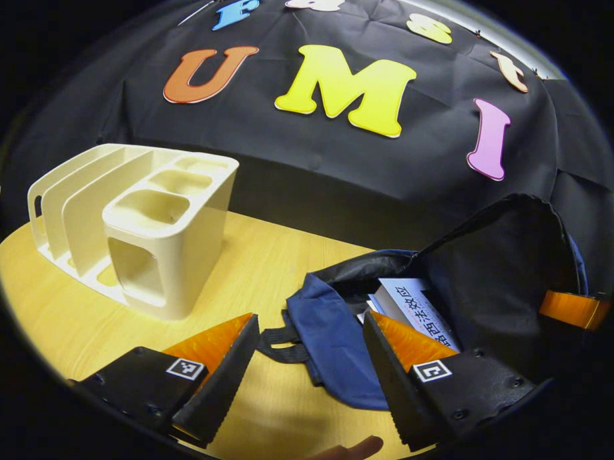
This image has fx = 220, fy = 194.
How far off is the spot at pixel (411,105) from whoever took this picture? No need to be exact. I'd say 42 cm.
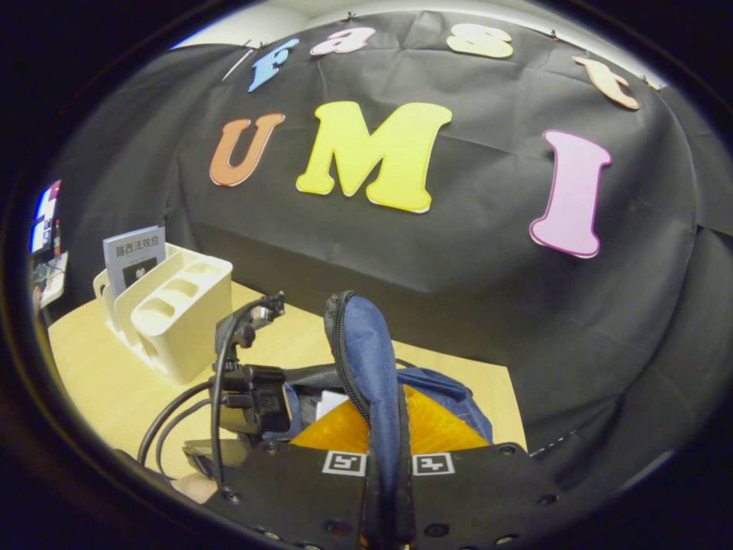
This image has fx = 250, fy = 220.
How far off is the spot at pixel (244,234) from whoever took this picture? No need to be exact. I'd say 71 cm.
